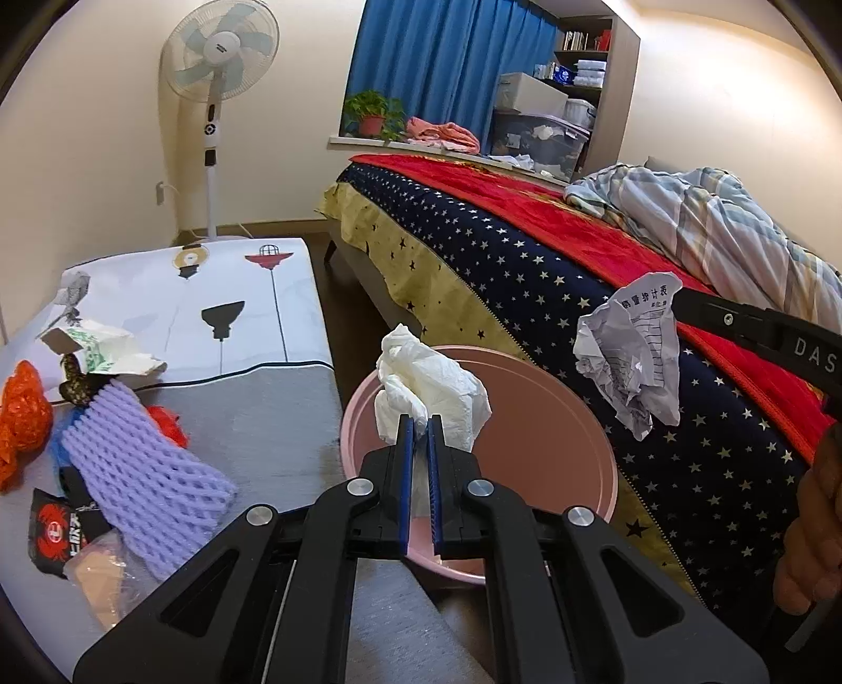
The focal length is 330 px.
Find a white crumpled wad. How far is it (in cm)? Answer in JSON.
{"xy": [432, 384], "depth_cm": 14.0}
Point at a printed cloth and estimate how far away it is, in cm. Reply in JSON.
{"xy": [253, 337], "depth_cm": 30.7}
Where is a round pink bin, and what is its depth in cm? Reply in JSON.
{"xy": [542, 448], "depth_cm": 34.2}
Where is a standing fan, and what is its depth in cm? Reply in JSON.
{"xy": [216, 106], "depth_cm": 78.2}
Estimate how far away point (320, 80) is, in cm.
105.0
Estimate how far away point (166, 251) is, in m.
0.394
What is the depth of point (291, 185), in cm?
132.5
